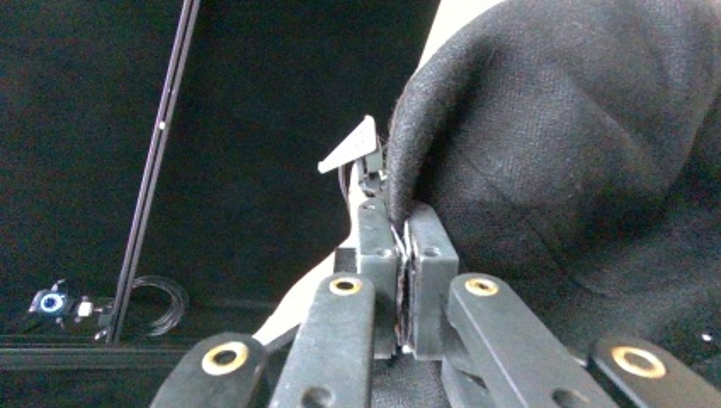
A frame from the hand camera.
the spot at pixel x=75, y=124 range from camera: 104.5 cm
farther object (the spot at pixel x=318, y=118 | the spot at pixel x=152, y=184): The spot at pixel x=318, y=118
the spot at pixel x=53, y=339 z-depth: 112.6 cm
the spot at pixel x=312, y=68 distance from viewpoint: 125.6 cm
